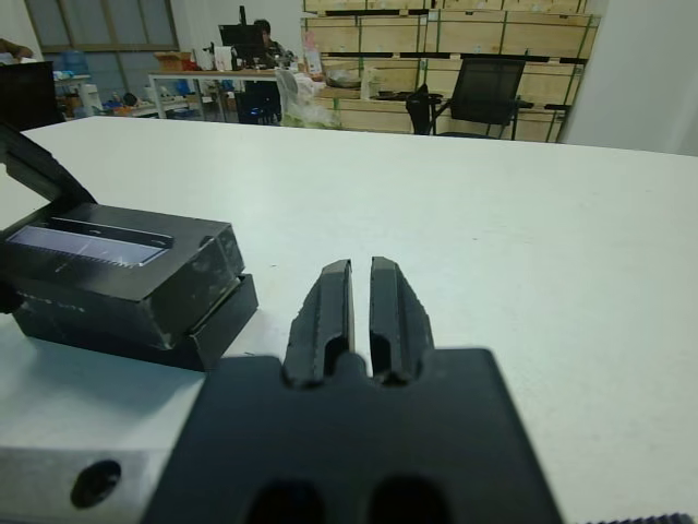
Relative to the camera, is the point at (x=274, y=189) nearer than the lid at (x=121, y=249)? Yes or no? No
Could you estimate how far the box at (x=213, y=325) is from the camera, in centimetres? 13.9 cm
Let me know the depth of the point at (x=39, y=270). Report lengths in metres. 0.126 m
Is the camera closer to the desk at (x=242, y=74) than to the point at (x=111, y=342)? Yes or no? No
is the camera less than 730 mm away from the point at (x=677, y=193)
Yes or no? Yes
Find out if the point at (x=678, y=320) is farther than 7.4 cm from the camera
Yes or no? Yes
